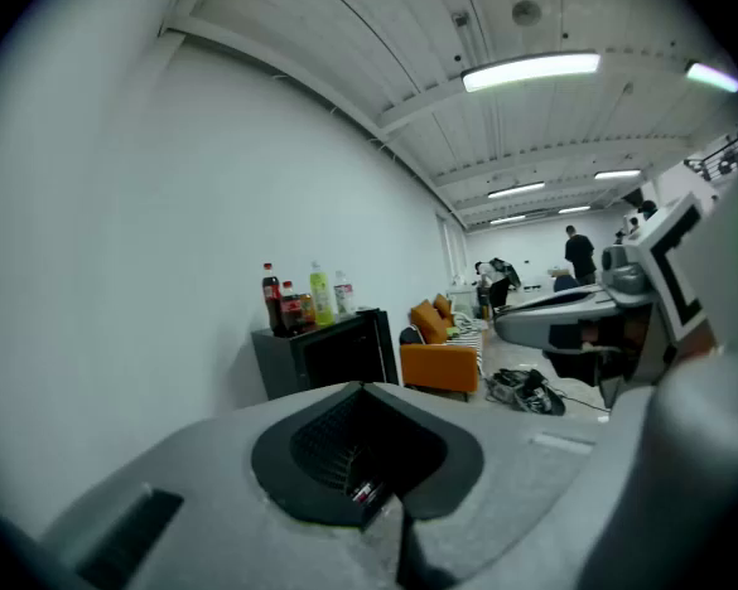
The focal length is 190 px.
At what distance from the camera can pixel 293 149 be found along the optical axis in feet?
3.218

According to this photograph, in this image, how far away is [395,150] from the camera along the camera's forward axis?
6.540 feet

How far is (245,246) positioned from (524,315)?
951mm

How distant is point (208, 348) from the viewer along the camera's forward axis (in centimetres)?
59.3

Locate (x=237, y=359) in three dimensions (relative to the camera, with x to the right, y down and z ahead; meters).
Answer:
(-0.548, 0.276, 0.681)

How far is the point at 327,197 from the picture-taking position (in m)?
1.202

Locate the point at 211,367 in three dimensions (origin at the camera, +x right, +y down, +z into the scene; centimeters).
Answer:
(-61.6, 28.9, 59.0)

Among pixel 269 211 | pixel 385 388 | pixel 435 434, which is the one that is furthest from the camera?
pixel 269 211

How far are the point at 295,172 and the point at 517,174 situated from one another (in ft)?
13.385

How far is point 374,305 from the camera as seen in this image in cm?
151.7

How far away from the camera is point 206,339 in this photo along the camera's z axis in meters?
0.591

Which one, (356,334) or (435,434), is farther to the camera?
(356,334)

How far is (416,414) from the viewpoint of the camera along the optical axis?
72 millimetres

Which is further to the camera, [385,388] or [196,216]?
[196,216]

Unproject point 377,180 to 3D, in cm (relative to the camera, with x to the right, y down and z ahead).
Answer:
(9.8, -119.0, 180.6)

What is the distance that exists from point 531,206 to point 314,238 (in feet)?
20.035

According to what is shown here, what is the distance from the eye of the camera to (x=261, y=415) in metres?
0.066

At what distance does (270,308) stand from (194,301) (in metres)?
0.327

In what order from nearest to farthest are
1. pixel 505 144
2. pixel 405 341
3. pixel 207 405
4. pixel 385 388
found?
pixel 385 388
pixel 207 405
pixel 405 341
pixel 505 144

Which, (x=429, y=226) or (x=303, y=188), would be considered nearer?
(x=303, y=188)

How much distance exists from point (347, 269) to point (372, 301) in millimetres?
356

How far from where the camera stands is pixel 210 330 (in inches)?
23.88

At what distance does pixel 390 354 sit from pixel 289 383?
407mm
